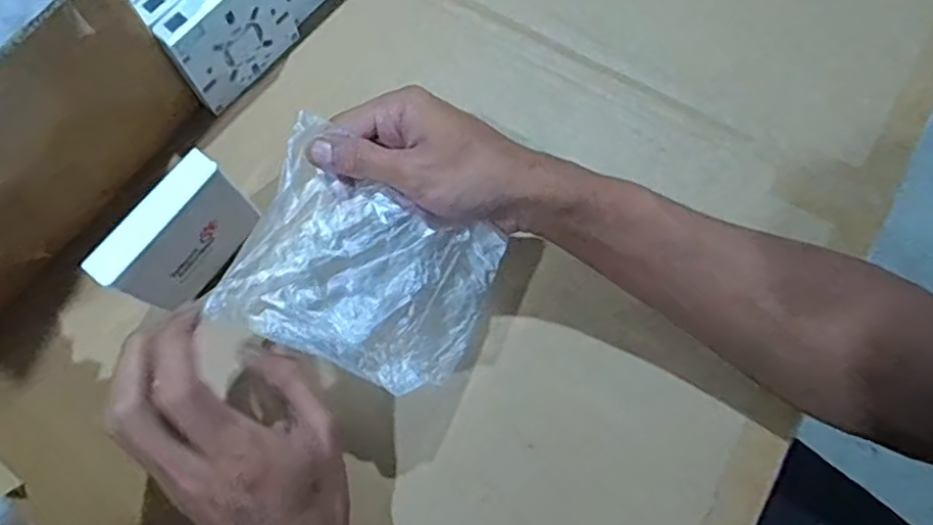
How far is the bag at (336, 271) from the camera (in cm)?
35.3
